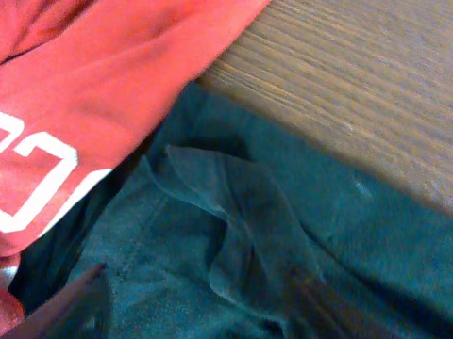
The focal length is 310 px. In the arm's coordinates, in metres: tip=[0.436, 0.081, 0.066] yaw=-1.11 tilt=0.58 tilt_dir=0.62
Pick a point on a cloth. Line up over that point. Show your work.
Cloth: pixel (241, 212)
Where the gripper would land: (208, 253)
Error right in the image ≈ 0.014 m
Error up in the image ≈ 0.020 m
Image right, in the arm's axes = (cos(yaw), sin(yaw)) = (cos(-1.11), sin(-1.11)) = (0.445, -0.896)
Image up, in the arm's axes = (-sin(yaw), cos(yaw)) = (0.896, 0.445)
Move = error right × image right + error up × image up = 0.014 × (0.445, -0.896) + 0.020 × (0.896, 0.445) = (0.024, -0.004) m
Goal = tip + move = (0.436, 0.081) + (0.024, -0.004) = (0.460, 0.077) m
Length of the move = √(0.024² + (-0.004)²) = 0.024 m
Lined up before the move (within 0.02 m)? 0.024 ≥ 0.02, so no
